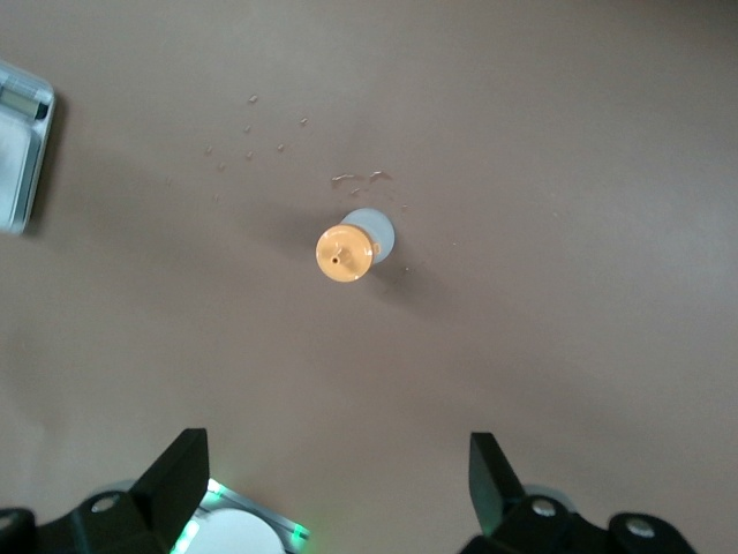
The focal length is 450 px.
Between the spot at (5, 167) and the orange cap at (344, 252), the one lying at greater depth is the spot at (5, 167).
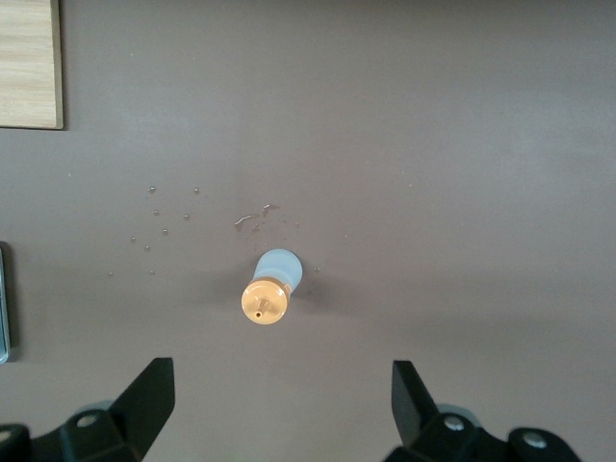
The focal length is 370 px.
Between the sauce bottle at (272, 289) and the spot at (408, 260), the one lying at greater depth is the spot at (408, 260).
